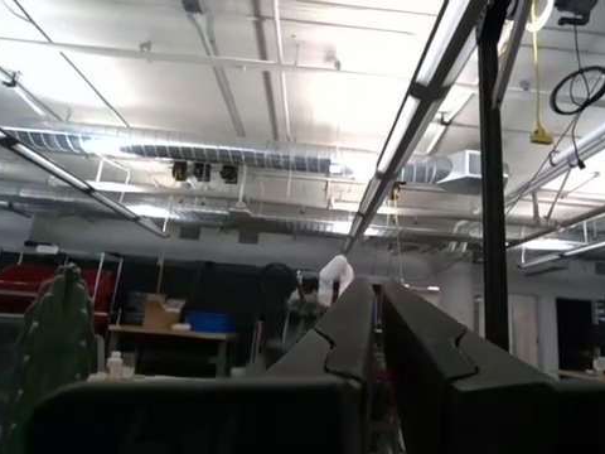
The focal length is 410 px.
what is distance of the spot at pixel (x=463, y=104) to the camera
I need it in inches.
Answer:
approximately 121.3 inches
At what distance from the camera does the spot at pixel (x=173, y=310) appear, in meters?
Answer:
approximately 3.685 meters
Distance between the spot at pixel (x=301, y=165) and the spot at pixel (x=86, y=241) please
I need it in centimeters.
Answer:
approximately 305.7 centimeters
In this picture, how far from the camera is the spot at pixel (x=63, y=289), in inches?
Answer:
approximately 17.4 inches
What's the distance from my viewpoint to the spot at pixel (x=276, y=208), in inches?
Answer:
approximately 192.4 inches
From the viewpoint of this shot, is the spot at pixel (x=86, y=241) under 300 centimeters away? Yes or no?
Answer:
no
